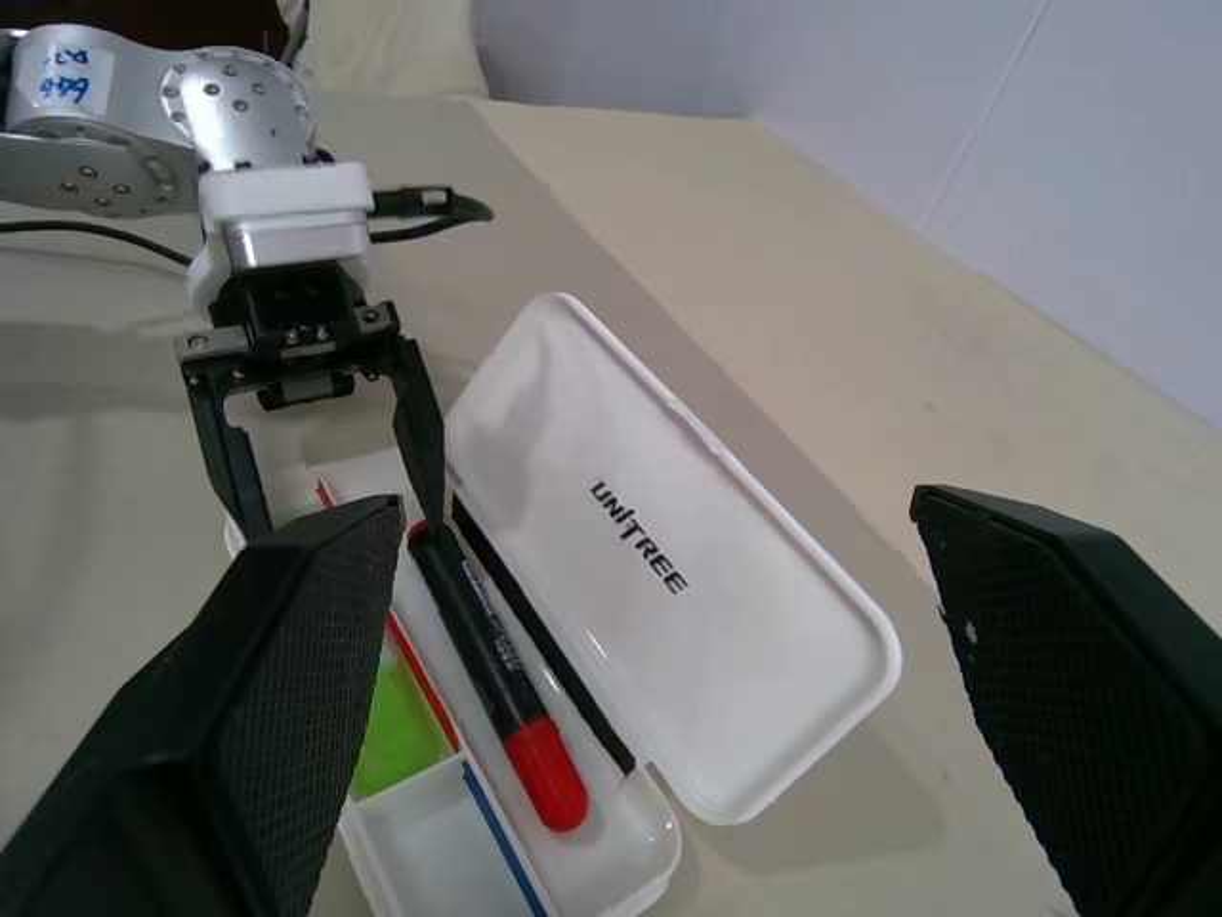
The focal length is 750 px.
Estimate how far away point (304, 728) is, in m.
0.07
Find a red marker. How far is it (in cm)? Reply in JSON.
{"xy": [520, 717], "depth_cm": 25.5}
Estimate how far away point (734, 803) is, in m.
0.23
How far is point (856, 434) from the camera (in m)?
0.44
